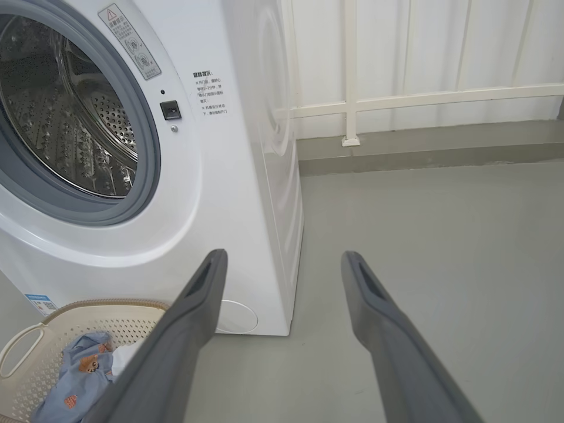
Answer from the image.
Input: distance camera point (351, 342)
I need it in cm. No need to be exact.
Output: 56
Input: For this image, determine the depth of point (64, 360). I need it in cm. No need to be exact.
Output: 52
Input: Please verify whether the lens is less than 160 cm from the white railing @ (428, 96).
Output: yes
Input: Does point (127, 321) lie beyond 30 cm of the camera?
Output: yes
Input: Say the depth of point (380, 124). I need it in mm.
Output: 1219
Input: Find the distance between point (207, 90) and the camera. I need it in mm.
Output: 318
